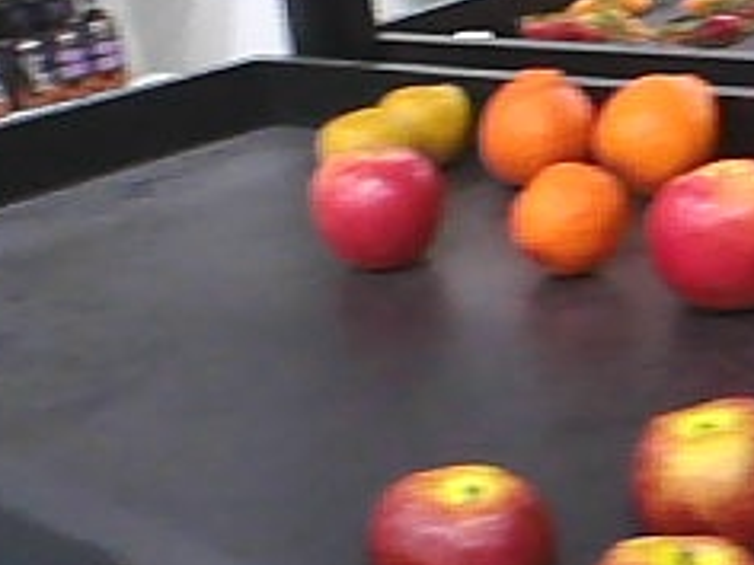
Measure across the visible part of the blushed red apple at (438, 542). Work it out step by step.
True size ≈ 7.3 cm
Opposite edges: (369, 562), (547, 511)
Size in pixels = √((547 - 369)² + (562 - 511)²) = 185 px
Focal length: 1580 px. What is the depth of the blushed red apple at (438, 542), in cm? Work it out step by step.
Distance = focal length · true size / size in pixels = 1580 · 7.3 / 185 = 62.3 cm
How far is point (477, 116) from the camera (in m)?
1.440
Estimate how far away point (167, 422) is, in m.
0.934
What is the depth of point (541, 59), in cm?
153.5
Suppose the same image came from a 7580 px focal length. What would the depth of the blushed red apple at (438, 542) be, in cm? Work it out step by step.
Distance = focal length · true size / size in pixels = 7580 · 7.3 / 185 = 299.1 cm
